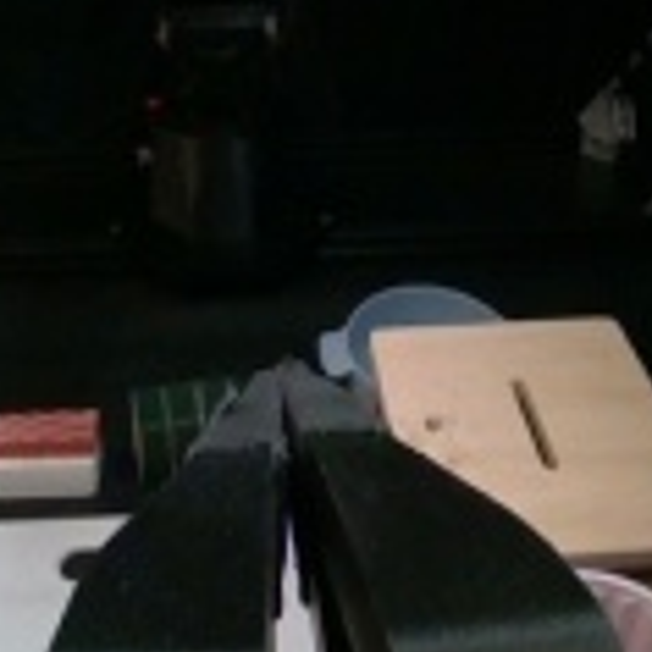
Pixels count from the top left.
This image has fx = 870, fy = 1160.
From the viewpoint of this photo, the point at column 395, row 588 is 8 cm away.
A string stretched from the point at column 439, row 500 to the point at column 196, row 599 would measure 3 cm.
In this image, the depth of the point at column 218, row 295 is roughly 73 cm.
From the lens, the point at column 290, row 422 is about 12 cm away.
The distance between the lens and the point at column 196, row 599 is 8 cm.
Along the camera's viewing axis, the point at column 439, row 500 is 10 cm out.
The scene depth at the point at column 372, row 544 is 9 cm.
